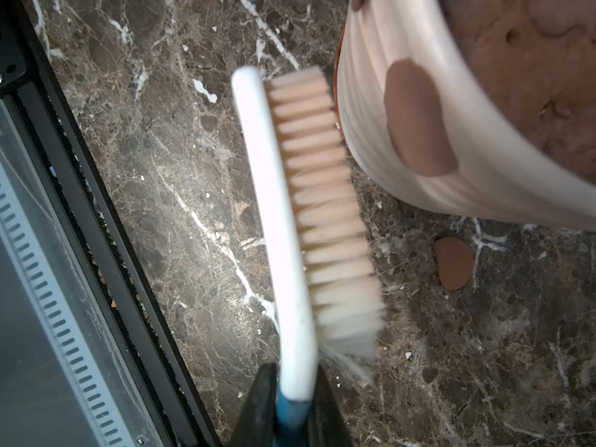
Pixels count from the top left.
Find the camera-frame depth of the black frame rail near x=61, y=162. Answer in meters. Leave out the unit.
0.259
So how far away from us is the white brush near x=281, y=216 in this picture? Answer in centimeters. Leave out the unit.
6.5
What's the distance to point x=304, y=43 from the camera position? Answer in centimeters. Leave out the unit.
24.3
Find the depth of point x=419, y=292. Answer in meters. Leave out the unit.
0.258
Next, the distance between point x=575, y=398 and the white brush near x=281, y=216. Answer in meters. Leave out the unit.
0.384
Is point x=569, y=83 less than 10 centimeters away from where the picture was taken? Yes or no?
no
